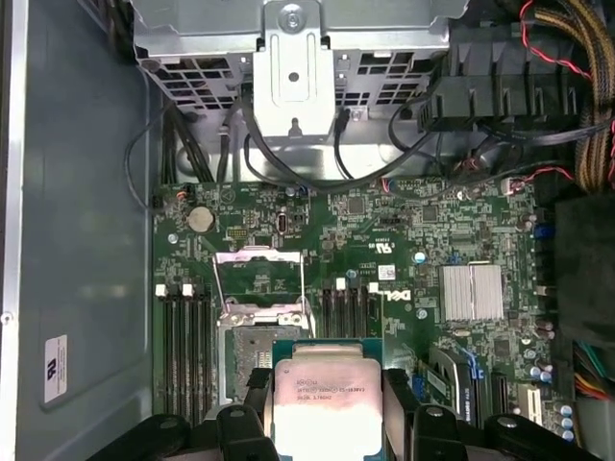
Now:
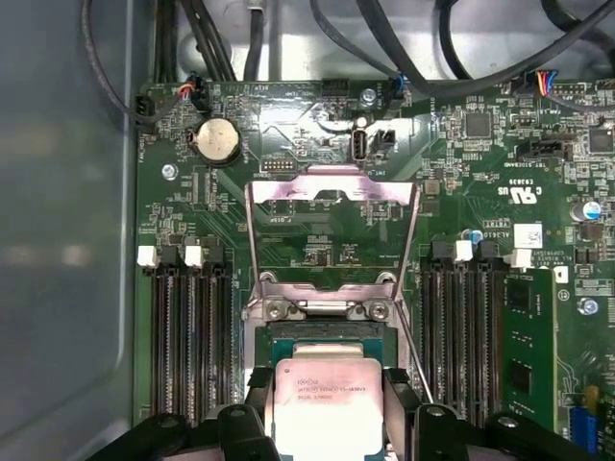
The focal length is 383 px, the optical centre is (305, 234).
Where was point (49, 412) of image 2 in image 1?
[114, 374]
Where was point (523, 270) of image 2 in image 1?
[373, 294]
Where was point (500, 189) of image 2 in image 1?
[369, 245]
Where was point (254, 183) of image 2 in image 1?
[217, 254]
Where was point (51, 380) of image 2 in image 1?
[114, 358]
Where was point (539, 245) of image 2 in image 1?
[393, 278]
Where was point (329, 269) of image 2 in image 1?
[268, 294]
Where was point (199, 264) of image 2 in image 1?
[190, 294]
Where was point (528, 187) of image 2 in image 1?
[387, 243]
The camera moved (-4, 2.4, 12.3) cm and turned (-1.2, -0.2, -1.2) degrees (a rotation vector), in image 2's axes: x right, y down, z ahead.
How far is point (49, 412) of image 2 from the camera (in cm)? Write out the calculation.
Match in image 1: (114, 374)
Lens distortion: small
Without the rotation = (114, 374) rotated by (1.2, 0.2, 1.2) degrees = (114, 361)
Parallax in x = 114 − 49 = 65 px
Pixels from centre = 114 − 305 = -191 px
Depth = (focal length × move right − pixels from centre × move ahead) ÷ parallax = (383 × (-4) − (-191) × 12.3) ÷ 65 = (-1532 − (-2349.3)) ÷ 65 = 817.3 ÷ 65 = 12.6 cm
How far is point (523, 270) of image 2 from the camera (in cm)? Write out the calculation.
Match in image 1: (373, 294)
Lens distortion: small
Without the rotation = (373, 294) rotated by (1.2, 0.2, 1.2) degrees = (373, 287)
Parallax in x = 373 − 523 = -150 px
Pixels from centre = 373 − 305 = 68 px
Depth = (focal length × move right − pixels from centre × move ahead) ÷ parallax = (383 × (-4) − 68 × 12.3) ÷ (-150) = (-1532 − 836.4) ÷ (-150) = -2368.4 ÷ (-150) = 15.8 cm
